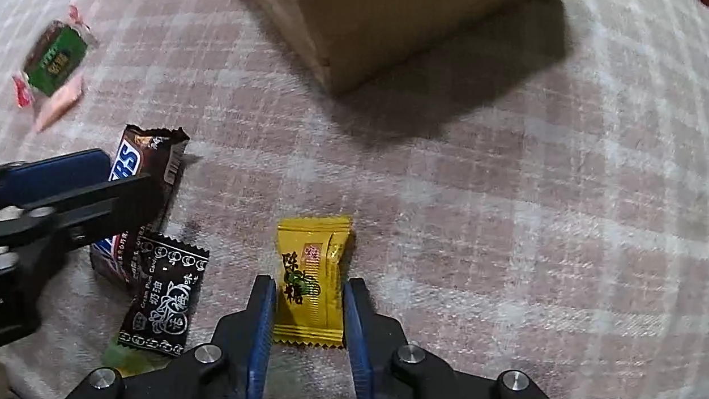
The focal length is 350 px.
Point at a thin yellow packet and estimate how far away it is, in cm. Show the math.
Pixel: (309, 243)
Endpoints: (309, 344), (315, 217)
Size in the image = √((315 - 309)² + (344 - 217)²) = 127 px
Actual size ≈ 4.7 cm
Distance = focal length · actual size / size in the image = 350 · 4.7 / 127 = 13.0 cm
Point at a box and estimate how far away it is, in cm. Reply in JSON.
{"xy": [353, 26], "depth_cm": 10.5}
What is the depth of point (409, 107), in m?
0.140
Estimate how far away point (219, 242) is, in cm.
14.1
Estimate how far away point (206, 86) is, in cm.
16.2
